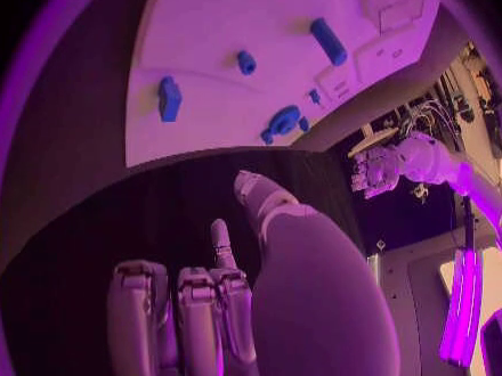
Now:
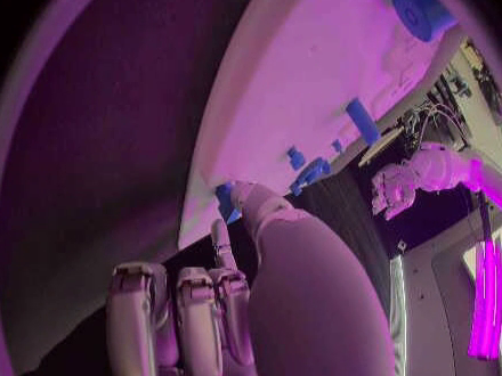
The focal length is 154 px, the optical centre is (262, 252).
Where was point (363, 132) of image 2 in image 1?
[327, 49]
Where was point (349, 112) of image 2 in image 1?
[314, 31]
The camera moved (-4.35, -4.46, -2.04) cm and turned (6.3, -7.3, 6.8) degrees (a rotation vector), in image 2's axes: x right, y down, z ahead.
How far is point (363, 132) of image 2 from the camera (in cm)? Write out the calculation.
Match in image 1: (327, 49)
Lens distortion: too large to triangulate
Depth by eye ≈ 10.6 cm
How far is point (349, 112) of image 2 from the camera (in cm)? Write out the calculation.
Match in image 1: (314, 31)
Lens distortion: too large to triangulate
Depth by eye ≈ 10.5 cm
